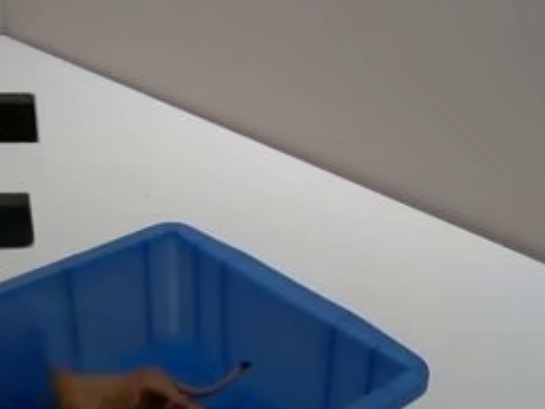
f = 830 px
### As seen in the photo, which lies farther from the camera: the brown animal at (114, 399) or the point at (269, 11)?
the point at (269, 11)

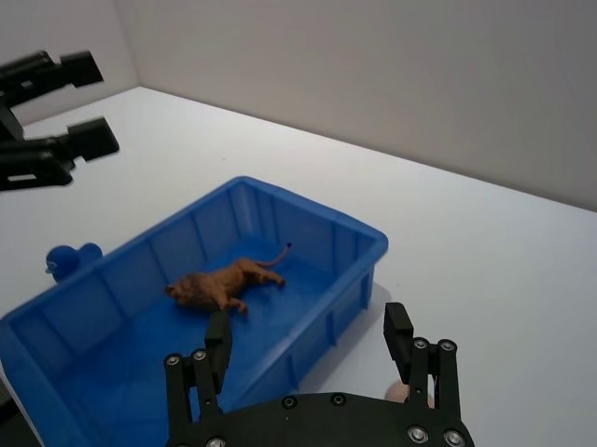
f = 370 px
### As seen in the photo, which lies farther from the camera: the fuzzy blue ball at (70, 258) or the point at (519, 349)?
the fuzzy blue ball at (70, 258)

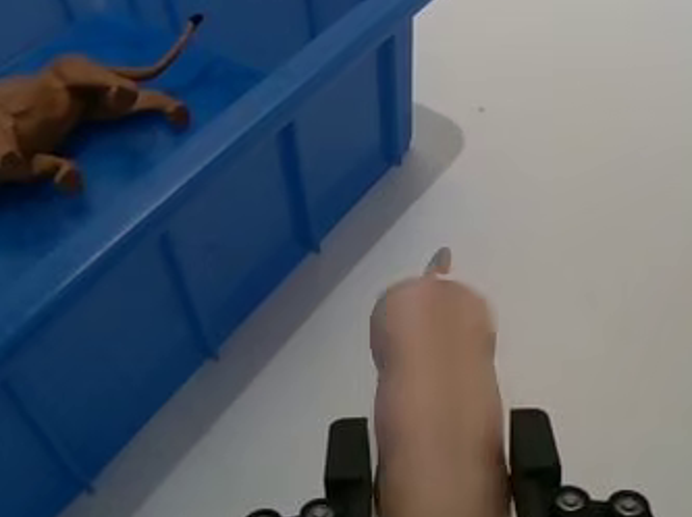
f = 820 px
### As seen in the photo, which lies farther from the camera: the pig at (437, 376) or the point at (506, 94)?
the point at (506, 94)

